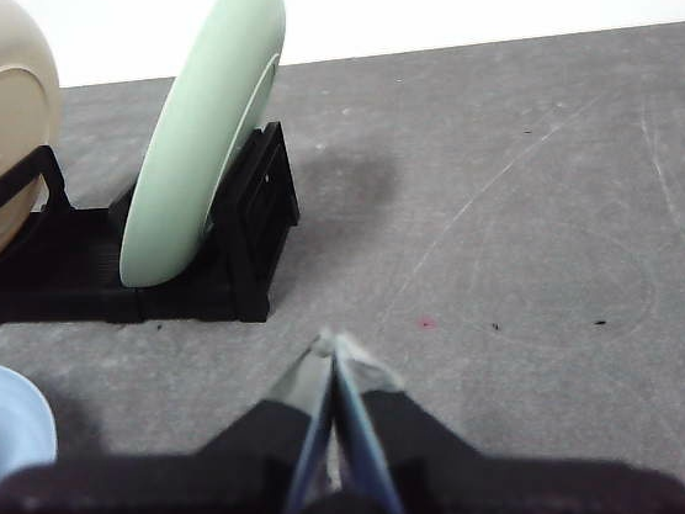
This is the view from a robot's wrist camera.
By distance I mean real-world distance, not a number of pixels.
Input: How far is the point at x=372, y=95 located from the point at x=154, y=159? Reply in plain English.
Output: It's about 0.414 metres.
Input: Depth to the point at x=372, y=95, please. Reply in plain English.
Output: It's 0.607 metres away.
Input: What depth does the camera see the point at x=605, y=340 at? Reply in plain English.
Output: Estimated at 0.282 metres.
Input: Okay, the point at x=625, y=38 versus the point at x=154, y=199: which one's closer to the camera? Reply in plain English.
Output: It's the point at x=154, y=199.
